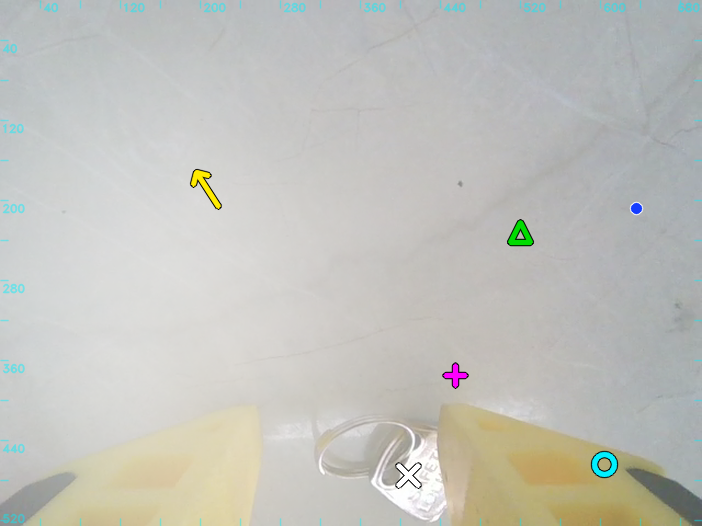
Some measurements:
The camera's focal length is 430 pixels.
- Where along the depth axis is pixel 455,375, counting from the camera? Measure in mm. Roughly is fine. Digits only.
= 97
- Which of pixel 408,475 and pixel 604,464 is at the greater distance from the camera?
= pixel 408,475
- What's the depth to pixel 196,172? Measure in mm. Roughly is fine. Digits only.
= 79
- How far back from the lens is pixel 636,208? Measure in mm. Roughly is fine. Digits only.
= 93
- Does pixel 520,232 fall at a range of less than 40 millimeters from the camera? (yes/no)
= no
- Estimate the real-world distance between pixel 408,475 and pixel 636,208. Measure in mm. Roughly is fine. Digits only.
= 79
